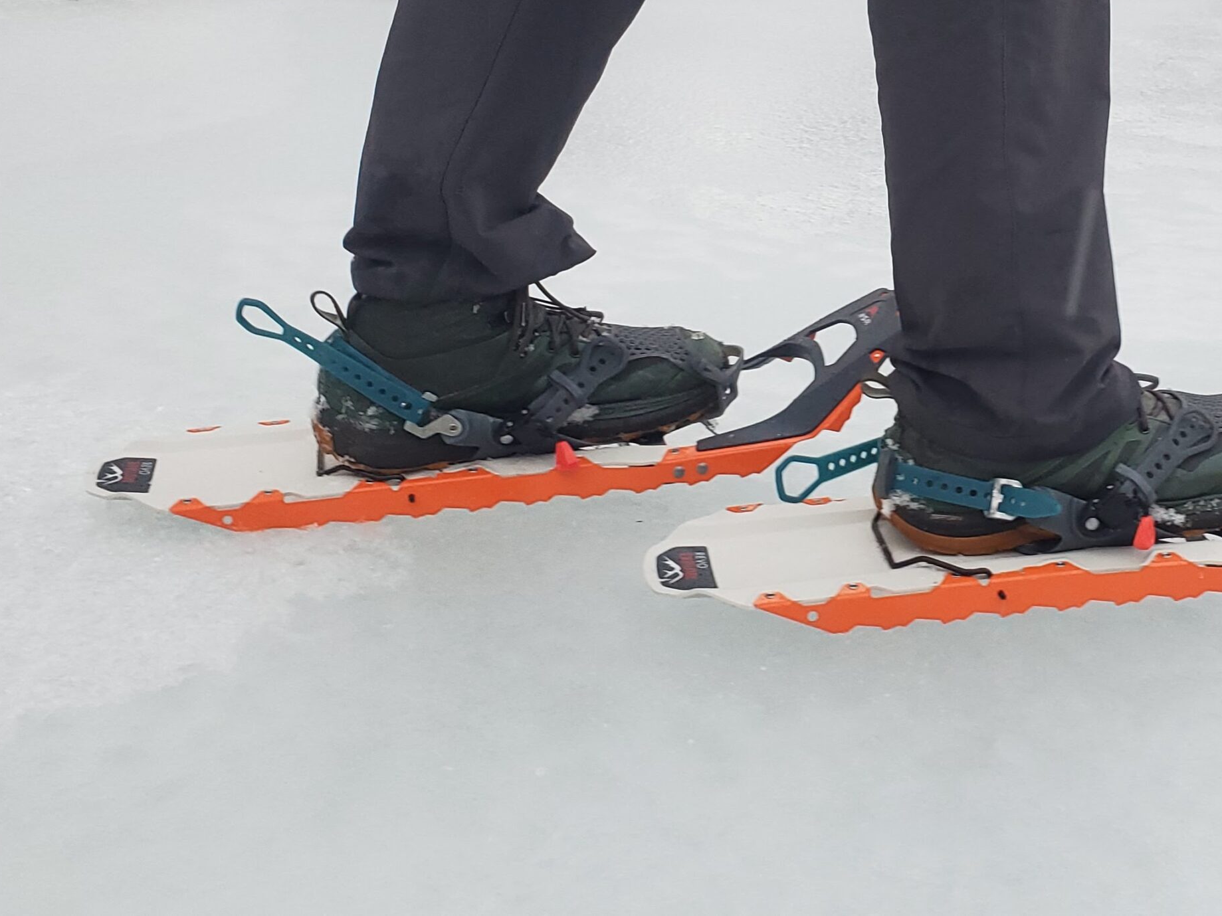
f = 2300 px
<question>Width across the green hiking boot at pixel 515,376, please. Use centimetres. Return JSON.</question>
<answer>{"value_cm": 11.5}</answer>
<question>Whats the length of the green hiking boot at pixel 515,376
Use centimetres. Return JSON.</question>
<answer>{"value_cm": 30.4}</answer>
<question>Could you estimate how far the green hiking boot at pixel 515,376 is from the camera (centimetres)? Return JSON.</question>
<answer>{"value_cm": 168.4}</answer>
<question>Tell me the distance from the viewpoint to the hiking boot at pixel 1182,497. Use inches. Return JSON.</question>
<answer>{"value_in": 61.9}</answer>
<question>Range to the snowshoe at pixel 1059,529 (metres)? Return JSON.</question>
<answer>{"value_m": 1.545}</answer>
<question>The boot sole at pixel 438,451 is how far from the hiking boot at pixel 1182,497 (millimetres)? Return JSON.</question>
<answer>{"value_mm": 538}</answer>
